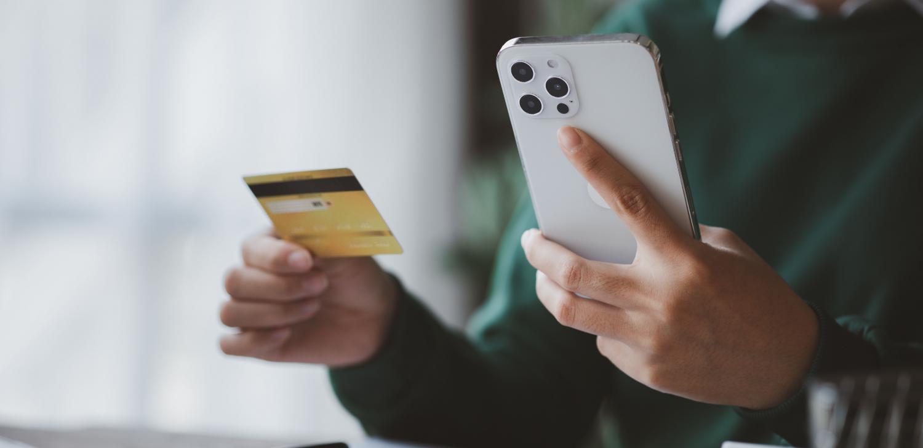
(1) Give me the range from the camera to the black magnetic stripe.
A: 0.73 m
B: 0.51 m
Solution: B: 0.51 m
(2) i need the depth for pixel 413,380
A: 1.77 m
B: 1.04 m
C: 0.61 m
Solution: C: 0.61 m
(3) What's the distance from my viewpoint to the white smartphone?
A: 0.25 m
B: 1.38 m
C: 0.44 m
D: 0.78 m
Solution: C: 0.44 m
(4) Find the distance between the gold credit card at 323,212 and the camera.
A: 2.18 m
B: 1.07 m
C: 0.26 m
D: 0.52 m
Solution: D: 0.52 m
